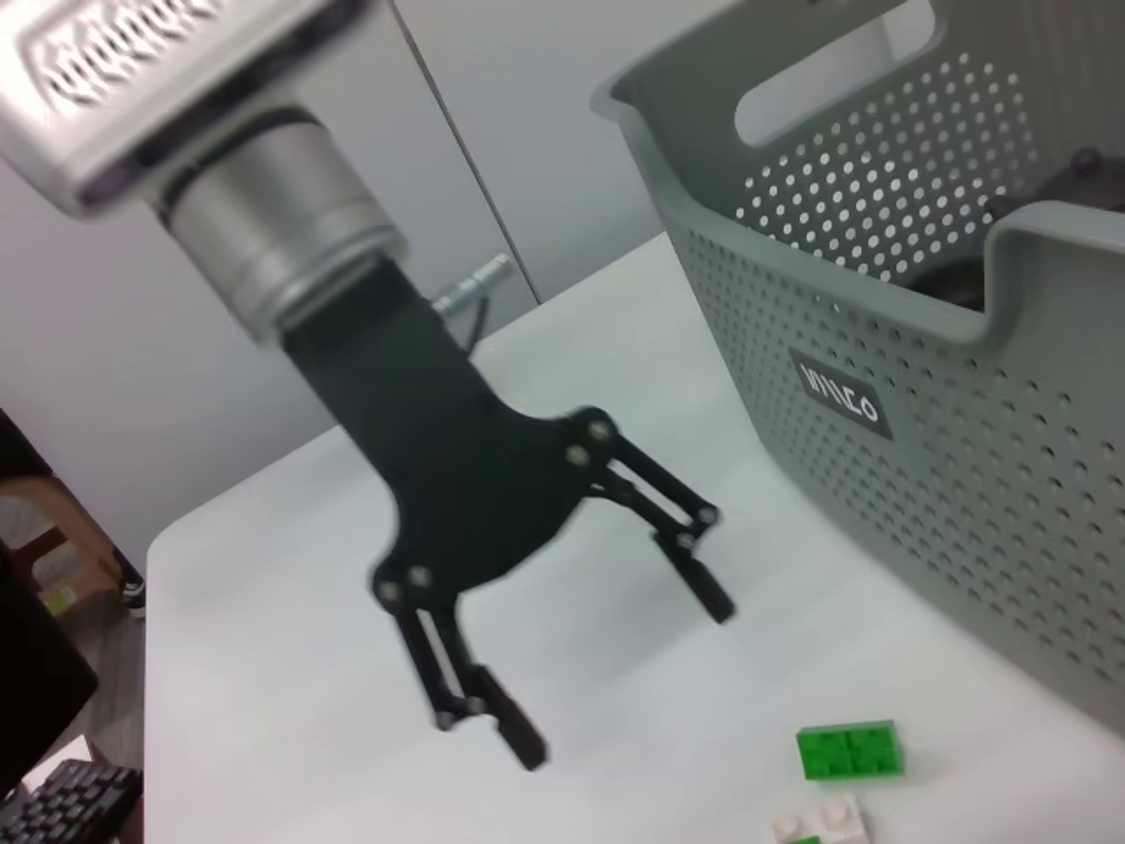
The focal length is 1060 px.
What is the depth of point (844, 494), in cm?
42.1
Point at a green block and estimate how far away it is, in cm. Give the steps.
Location: (849, 751)
Edges: (800, 757), (901, 748)
Span in pixels = sqrt((901 - 800)**2 + (757 - 748)**2) = 101 px
Actual span ~ 3.4 cm
Depth = focal length * actual span / span in pixels = 1060 * 3.4 / 101 = 35.7 cm
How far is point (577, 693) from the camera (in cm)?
45.2
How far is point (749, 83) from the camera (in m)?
0.500
